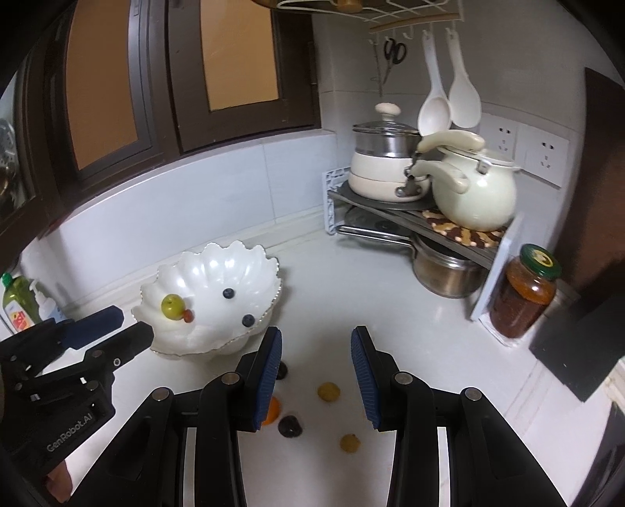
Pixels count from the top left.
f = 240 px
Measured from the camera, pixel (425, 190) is 41.2 cm away.
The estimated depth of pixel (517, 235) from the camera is 26.9 cm.
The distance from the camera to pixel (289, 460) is 21.3 cm.
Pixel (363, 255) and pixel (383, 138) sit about 25.5 cm from each other.
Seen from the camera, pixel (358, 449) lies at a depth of 21.9 cm.
